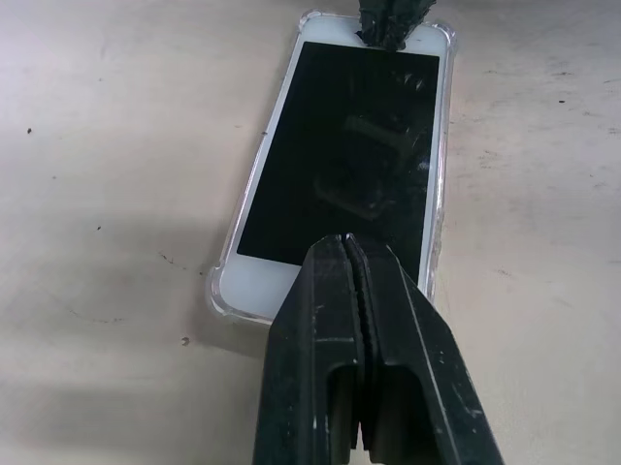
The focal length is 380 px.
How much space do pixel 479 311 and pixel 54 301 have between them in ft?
0.388

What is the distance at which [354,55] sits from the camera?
0.141 metres

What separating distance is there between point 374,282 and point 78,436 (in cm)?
8.2

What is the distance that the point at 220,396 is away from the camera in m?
0.095

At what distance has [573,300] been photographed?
104mm

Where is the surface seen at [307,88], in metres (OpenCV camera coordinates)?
(-0.001, -0.052, 0.136)

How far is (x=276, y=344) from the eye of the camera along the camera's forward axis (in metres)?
0.064

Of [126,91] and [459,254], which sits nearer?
[459,254]

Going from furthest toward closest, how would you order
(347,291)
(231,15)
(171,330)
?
(231,15) → (171,330) → (347,291)

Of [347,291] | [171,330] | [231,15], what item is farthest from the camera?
[231,15]

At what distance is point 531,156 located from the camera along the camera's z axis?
0.406 ft

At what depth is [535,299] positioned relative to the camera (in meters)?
0.104

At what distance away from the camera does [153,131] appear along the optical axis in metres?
0.132

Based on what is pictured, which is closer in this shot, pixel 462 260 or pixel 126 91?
pixel 462 260

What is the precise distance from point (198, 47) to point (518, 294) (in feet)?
0.465

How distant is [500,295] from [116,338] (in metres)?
0.105

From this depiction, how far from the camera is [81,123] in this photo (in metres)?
0.135

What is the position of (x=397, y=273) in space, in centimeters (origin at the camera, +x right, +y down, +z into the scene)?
(1.8, 0.8, 7.8)

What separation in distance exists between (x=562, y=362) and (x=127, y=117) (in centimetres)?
15.4

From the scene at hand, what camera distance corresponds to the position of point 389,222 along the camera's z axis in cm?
11.1

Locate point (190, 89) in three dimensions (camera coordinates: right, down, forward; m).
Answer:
(-0.044, -0.053, 0.140)

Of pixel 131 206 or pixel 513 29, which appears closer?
pixel 131 206

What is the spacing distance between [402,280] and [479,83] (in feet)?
0.321
